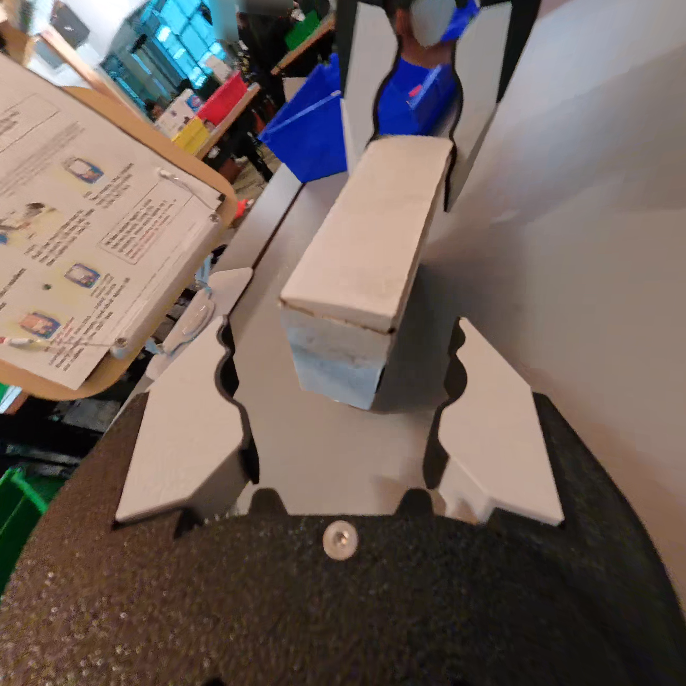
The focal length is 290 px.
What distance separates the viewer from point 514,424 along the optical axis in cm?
7.7

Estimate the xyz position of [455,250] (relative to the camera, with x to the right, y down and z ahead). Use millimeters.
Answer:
(101, -83, 259)

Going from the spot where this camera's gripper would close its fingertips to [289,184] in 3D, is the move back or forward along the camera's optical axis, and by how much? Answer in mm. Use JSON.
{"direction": "forward", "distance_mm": 457}

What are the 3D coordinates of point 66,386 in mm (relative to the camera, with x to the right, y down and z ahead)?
(-278, 44, 290)

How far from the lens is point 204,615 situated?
0.137 ft

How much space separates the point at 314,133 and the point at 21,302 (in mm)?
422

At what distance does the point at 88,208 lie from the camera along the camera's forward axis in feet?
1.08

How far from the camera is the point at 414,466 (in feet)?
0.60

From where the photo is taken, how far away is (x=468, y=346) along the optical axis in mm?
107

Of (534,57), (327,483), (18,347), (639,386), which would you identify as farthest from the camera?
(534,57)

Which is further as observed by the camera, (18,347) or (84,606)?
(18,347)

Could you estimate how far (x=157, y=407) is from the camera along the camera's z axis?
0.265 feet

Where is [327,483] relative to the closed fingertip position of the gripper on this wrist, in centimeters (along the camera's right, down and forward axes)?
(-1.1, 11.7, 5.8)

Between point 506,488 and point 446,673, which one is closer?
point 446,673

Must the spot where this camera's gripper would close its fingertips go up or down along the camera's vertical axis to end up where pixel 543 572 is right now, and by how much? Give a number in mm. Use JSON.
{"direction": "down", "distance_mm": 53}

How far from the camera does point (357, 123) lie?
185 mm

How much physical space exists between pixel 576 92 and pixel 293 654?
17.23 inches

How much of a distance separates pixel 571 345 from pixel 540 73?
35.5 centimetres

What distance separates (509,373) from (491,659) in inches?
2.89

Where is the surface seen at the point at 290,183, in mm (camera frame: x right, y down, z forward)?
(-112, -341, 614)

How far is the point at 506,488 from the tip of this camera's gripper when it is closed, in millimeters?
107

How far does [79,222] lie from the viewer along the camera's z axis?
323mm

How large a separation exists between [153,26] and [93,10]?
2.889ft

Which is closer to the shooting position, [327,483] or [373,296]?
[373,296]

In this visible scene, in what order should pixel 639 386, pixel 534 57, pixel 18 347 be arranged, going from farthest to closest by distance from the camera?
pixel 534 57, pixel 18 347, pixel 639 386

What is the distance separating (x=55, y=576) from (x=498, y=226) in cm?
30.3

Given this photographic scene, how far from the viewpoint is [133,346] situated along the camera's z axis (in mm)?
321
